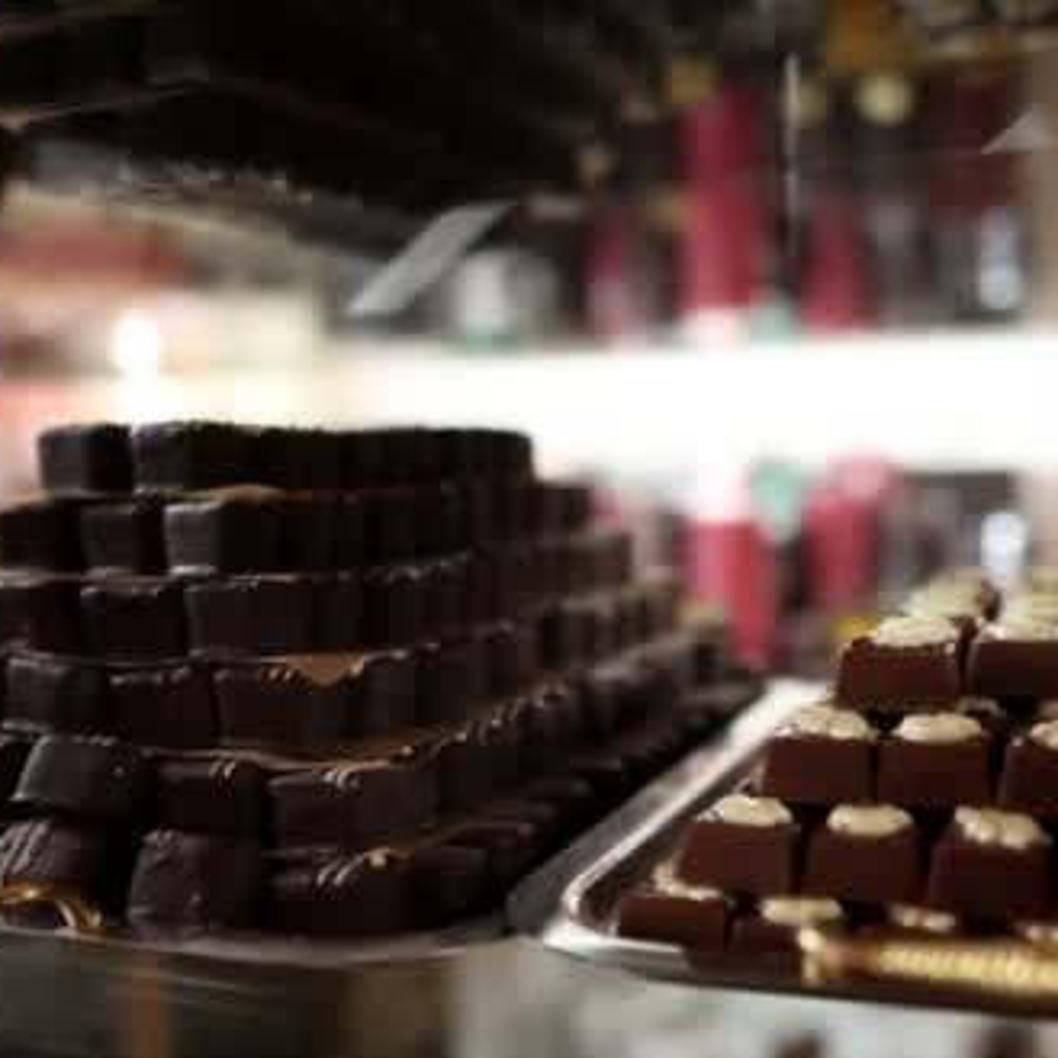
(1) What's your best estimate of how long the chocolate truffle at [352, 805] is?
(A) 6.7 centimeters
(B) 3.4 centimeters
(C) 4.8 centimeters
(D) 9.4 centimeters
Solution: B
